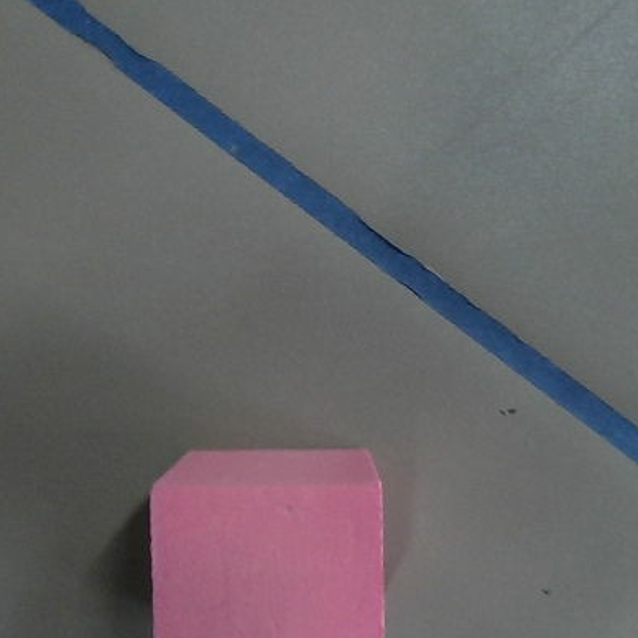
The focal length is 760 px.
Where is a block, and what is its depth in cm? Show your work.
Position in the image: (265, 536)
Opposite edges: (153, 580), (382, 576)
Size in the image = sqrt((382 - 153)^2 + (580 - 576)^2) = 229 px
Actual size: about 6.1 cm
Depth = focal length * actual size / size in the image = 760 * 6.1 / 229 = 20.2 cm
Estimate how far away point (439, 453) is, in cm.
26.3
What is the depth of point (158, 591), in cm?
20.4
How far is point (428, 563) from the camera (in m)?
0.265
